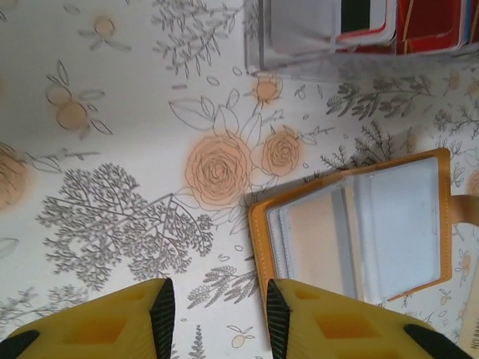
**Question:** how far left-right is the card holder located at <363, 234> relative to the hand
Round it. Tell me briefly.
**Answer:** Maybe 10 cm right.

**Question:** In the direction the gripper is pointing, how far off is the card holder located at <363, 234>? Round it. Tell me briefly.
**Answer:** 11 cm along the approach axis.

